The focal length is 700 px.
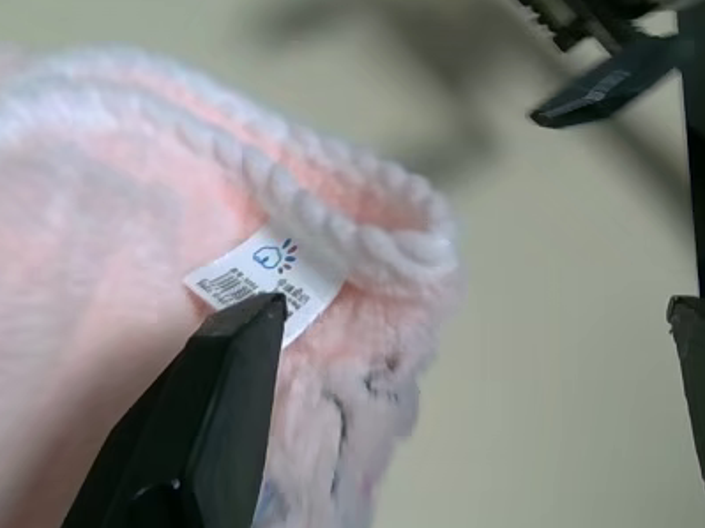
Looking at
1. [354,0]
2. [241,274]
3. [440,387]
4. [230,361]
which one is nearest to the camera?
[230,361]

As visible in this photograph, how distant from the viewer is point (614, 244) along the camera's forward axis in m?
0.330

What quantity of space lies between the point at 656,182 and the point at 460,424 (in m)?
0.232

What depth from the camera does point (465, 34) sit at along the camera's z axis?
35.8 cm

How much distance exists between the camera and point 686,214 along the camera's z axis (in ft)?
1.261

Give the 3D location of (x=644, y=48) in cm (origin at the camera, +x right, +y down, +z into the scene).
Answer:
(10.2, -7.5, 23.4)

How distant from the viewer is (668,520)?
0.257 meters

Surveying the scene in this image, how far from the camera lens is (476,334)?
0.832 ft

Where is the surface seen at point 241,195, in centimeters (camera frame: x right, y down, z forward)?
(-2.8, -1.7, 18.1)

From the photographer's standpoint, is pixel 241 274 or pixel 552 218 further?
pixel 552 218

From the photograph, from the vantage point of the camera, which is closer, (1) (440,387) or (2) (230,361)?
(2) (230,361)

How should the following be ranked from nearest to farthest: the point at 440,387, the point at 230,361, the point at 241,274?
the point at 230,361 → the point at 241,274 → the point at 440,387

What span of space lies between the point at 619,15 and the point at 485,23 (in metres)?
0.127

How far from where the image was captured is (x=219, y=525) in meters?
0.086

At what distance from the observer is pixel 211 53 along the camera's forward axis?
0.254 metres

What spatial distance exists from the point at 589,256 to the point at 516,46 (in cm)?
13.7

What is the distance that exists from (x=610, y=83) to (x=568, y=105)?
1.9cm

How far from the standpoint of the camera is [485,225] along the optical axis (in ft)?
0.946

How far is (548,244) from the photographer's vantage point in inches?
11.95

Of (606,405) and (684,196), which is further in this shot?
(684,196)

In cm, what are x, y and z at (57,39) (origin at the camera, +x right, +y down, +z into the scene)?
(-9.2, -7.0, 22.3)

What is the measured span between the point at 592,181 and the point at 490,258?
108mm
